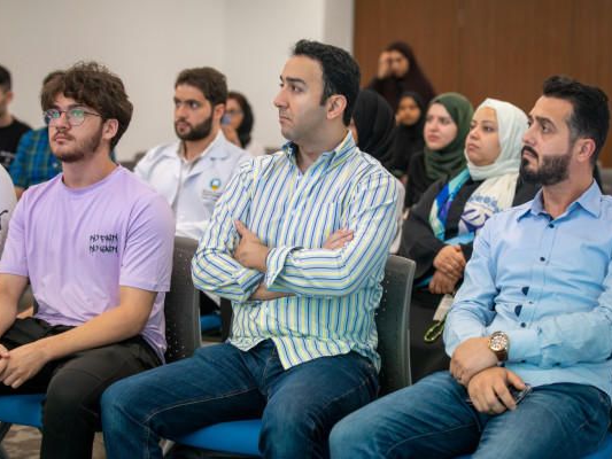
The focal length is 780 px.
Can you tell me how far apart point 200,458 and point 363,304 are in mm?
600

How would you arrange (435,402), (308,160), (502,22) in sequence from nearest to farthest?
1. (435,402)
2. (308,160)
3. (502,22)

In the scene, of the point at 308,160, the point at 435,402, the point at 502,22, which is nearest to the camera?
the point at 435,402

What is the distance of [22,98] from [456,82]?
159 inches

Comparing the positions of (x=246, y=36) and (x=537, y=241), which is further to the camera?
(x=246, y=36)

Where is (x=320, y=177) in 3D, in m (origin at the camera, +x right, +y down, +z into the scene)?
(0.04, -0.15, 2.25)

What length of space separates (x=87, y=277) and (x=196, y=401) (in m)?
0.60

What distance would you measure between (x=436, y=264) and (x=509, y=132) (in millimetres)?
671

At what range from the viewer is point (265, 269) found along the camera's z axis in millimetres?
2103

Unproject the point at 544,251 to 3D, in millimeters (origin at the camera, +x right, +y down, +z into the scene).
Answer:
(622, 58, 2016)

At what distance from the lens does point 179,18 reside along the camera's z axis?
7.74 metres

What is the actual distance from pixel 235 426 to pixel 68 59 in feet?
19.8

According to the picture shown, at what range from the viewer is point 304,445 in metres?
1.86

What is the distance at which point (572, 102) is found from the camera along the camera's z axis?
208 centimetres

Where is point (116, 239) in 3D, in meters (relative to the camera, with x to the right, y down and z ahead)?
(-0.57, 0.03, 2.34)

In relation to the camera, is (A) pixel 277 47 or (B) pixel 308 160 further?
(A) pixel 277 47

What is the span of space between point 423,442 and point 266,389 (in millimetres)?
461

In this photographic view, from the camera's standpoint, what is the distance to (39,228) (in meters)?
2.40

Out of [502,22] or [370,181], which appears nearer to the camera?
[370,181]

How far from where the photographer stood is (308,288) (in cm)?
203

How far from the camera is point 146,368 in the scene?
2.28m

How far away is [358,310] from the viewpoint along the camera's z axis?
6.99ft

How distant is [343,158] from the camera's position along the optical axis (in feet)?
7.47
